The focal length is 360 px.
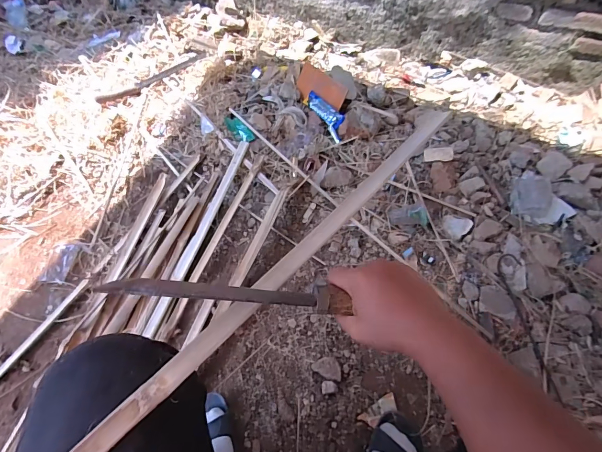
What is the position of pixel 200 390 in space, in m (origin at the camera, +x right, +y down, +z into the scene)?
(-0.118, 0.193, 0.418)

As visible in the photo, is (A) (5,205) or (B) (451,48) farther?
(B) (451,48)

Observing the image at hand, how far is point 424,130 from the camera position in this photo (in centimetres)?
50.4

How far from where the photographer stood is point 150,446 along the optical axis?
0.35m

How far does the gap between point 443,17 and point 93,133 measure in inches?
47.54

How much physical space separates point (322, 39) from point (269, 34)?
8.17 inches

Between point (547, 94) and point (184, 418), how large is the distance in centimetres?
147.3

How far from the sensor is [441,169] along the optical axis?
998 mm

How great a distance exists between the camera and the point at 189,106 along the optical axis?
113.4 centimetres

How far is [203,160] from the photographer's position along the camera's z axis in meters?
1.07

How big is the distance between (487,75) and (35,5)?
185.8cm

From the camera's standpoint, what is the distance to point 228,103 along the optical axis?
1.13 metres

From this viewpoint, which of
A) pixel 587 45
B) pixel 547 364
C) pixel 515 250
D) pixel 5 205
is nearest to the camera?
pixel 547 364

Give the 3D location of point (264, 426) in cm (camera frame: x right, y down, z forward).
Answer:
(-7.3, 39.8, 70.7)

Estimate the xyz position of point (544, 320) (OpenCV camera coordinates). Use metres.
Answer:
(0.541, 0.209, 0.790)

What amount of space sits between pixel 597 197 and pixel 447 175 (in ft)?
1.45

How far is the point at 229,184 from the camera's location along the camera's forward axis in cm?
99.0

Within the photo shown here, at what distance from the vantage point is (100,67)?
4.033 feet

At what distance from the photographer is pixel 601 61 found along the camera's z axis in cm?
115.0

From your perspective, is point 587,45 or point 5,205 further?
point 587,45

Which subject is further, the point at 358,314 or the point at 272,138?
the point at 272,138

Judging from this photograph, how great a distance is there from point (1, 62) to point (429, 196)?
5.191 feet

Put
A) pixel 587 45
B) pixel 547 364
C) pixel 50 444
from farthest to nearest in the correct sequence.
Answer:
1. pixel 587 45
2. pixel 547 364
3. pixel 50 444
